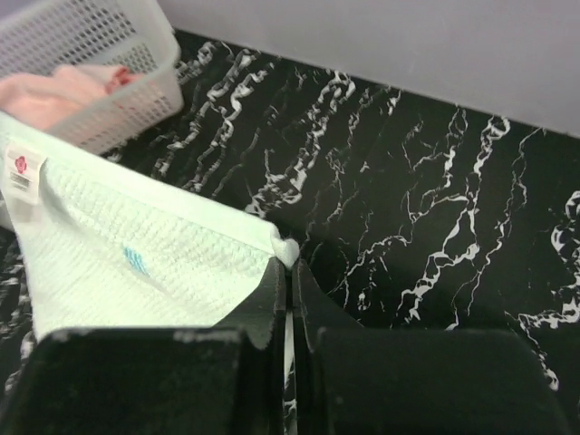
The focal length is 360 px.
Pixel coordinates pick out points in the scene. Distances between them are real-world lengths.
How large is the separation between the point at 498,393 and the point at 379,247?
38.7 centimetres

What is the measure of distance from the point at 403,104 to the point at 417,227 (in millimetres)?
177

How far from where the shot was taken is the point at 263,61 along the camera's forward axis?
0.547m

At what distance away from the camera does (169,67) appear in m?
0.436

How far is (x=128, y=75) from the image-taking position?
1.788 feet

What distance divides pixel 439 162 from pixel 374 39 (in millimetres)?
174

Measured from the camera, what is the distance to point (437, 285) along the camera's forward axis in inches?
15.02

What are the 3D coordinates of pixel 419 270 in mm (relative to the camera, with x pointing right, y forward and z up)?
(139, 391, -54)

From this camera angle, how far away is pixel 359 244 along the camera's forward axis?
414 mm

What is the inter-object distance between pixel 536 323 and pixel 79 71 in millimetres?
668

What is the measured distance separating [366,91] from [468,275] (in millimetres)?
278

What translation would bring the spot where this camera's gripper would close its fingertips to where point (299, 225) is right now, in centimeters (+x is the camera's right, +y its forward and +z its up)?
(0.9, 28.7, 1.5)

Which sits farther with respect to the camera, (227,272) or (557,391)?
(557,391)

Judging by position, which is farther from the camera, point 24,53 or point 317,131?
point 24,53

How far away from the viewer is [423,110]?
18.34 inches

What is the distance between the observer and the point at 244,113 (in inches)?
20.29

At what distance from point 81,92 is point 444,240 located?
1.730ft

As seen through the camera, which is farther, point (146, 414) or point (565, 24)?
point (565, 24)

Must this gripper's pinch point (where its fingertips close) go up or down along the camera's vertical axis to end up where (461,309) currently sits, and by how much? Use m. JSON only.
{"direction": "down", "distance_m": 0.073}

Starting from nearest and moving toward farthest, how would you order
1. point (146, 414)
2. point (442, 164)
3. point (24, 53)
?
1. point (146, 414)
2. point (442, 164)
3. point (24, 53)

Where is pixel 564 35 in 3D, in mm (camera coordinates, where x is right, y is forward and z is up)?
(258, 335, 177)

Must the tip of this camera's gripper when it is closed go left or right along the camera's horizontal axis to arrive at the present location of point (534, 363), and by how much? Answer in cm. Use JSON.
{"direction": "right", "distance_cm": 2.4}

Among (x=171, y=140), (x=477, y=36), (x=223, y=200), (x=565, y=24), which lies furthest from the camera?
(x=171, y=140)

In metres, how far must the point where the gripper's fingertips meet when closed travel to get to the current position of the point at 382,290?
0.267

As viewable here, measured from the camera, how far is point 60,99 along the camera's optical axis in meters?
0.521

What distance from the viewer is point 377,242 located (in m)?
0.411

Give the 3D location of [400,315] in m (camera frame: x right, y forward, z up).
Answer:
(0.113, 0.377, -0.101)
